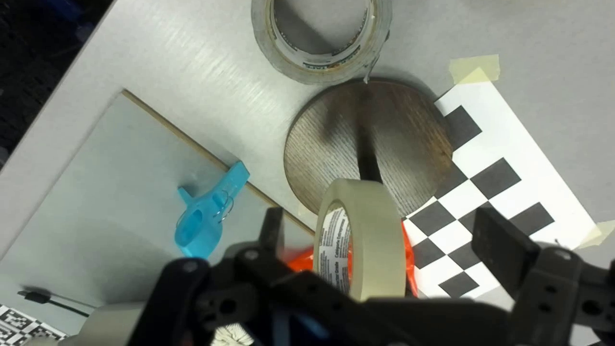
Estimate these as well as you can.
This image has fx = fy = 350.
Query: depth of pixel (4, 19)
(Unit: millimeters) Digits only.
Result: 622
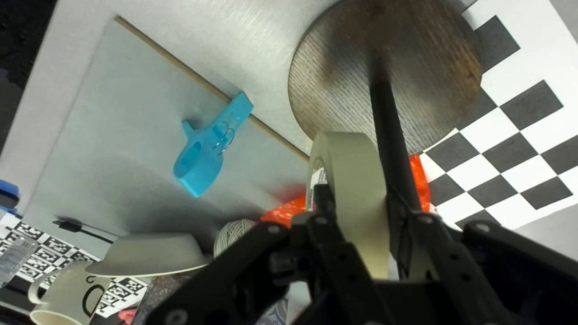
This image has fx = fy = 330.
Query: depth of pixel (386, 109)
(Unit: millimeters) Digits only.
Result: 270
